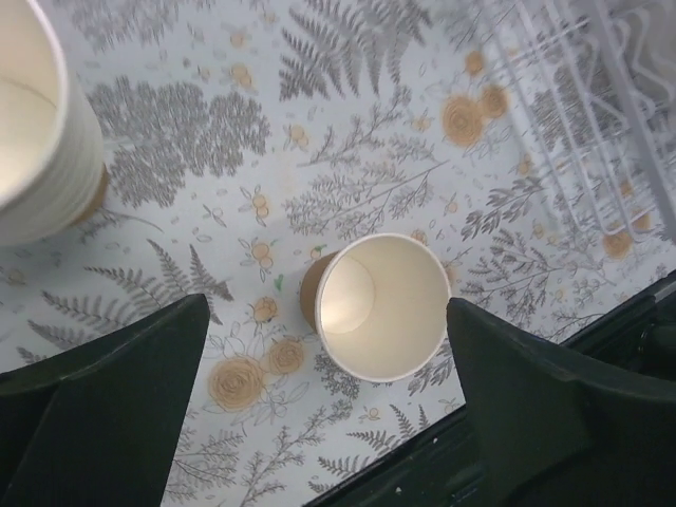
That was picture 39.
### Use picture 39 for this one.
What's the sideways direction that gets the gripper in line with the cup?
left

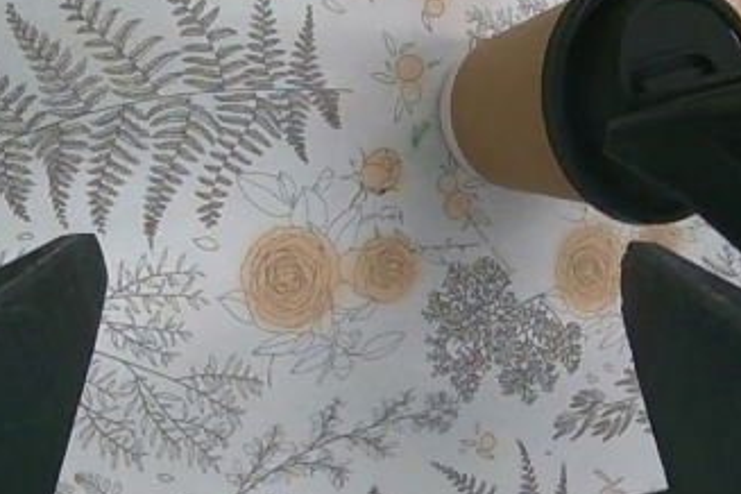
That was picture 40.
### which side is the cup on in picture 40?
right

